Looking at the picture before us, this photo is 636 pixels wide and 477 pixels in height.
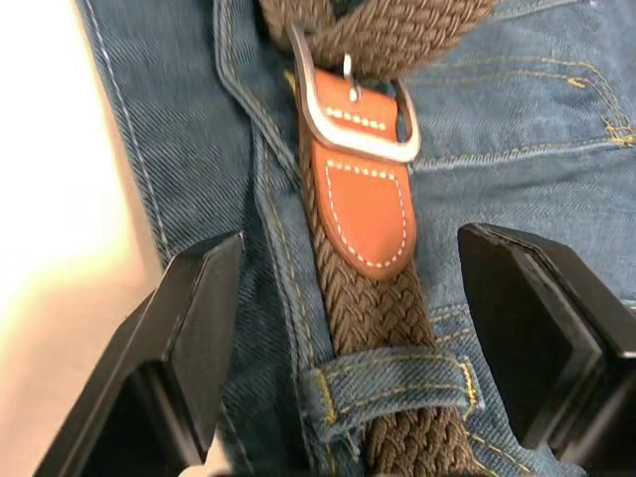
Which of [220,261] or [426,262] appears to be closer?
[220,261]

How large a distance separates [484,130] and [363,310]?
93mm

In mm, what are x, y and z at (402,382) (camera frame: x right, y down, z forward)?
(20, 32, 88)

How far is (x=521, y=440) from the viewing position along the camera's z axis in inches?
2.81

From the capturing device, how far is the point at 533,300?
0.219ft

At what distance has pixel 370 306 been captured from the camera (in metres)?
0.097

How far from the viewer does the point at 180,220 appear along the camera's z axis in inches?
4.13

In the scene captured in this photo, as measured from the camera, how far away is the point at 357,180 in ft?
0.351

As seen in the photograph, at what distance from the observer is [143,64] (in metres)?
0.116

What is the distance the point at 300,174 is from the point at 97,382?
68mm

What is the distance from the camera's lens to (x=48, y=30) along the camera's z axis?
11.7 cm

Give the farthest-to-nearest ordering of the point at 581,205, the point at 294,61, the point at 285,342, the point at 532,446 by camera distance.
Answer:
the point at 581,205
the point at 294,61
the point at 285,342
the point at 532,446

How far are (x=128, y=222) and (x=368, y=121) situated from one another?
0.072 meters

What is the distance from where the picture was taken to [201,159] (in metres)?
0.110

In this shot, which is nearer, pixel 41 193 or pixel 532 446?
pixel 532 446

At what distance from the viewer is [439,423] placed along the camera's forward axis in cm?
8.6

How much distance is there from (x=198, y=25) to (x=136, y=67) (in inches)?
0.91

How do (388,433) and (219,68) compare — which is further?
(219,68)

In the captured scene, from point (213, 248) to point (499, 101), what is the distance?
0.134 m

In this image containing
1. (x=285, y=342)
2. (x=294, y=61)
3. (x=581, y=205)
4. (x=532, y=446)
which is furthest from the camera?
(x=581, y=205)

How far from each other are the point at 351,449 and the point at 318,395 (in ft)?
0.043

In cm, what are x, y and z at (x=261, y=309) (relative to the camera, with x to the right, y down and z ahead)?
(-1.3, 1.8, 10.1)

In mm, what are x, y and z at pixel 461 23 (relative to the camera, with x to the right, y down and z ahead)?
(39, -57, 105)
